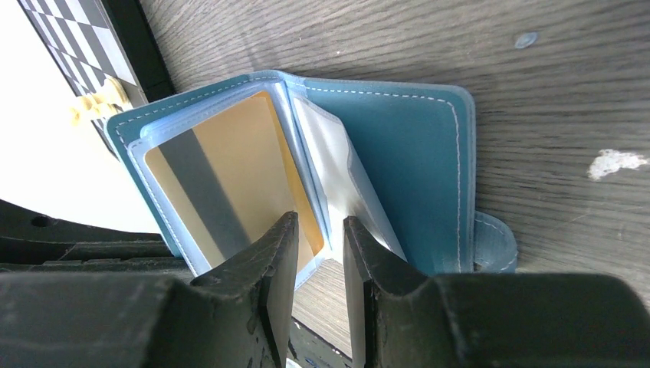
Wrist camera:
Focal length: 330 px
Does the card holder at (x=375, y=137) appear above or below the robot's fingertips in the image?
above

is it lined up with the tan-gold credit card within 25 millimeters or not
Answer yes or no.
no

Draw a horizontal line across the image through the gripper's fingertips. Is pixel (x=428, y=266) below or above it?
below

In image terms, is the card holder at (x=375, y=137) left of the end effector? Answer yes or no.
no

